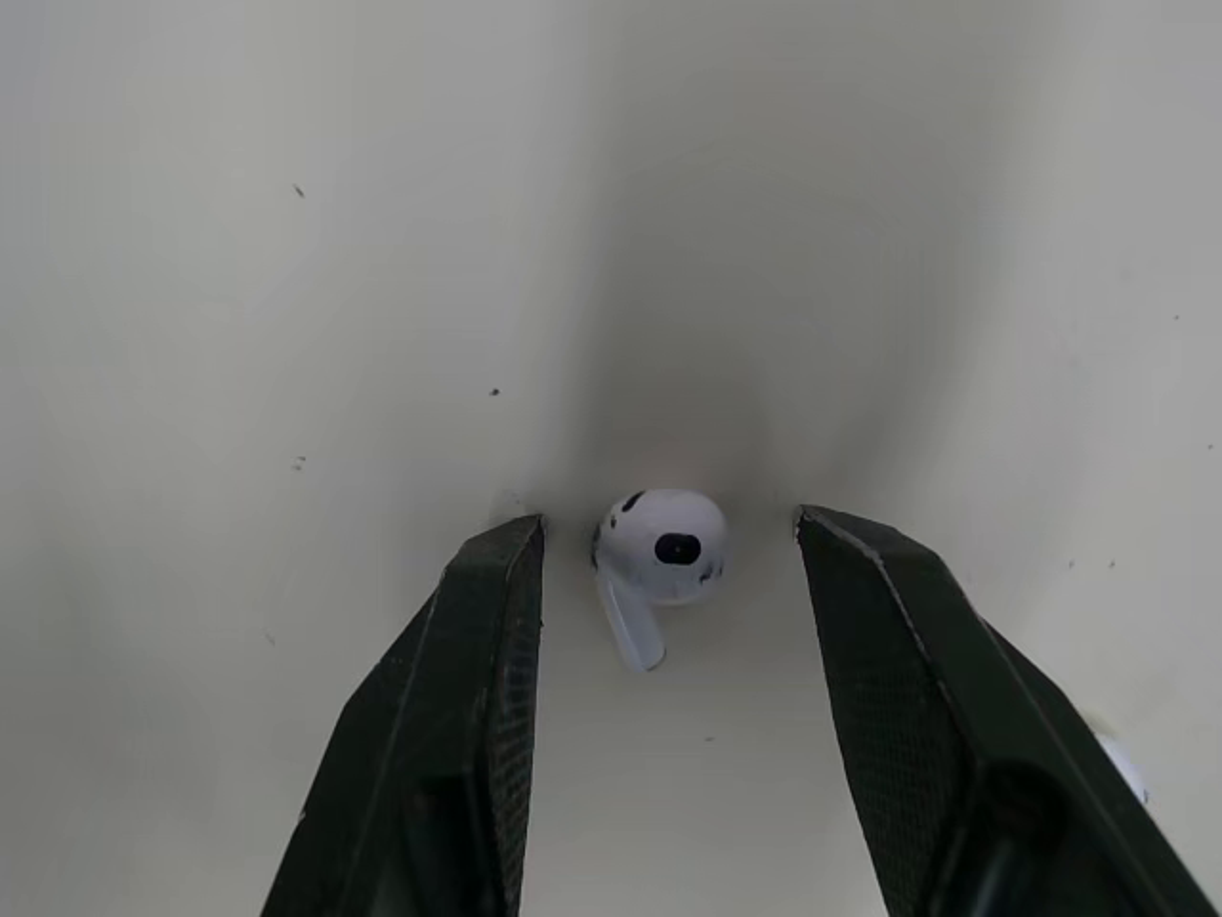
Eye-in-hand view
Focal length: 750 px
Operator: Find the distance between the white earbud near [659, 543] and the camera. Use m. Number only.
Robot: 0.098
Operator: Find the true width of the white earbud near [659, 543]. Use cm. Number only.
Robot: 1.6
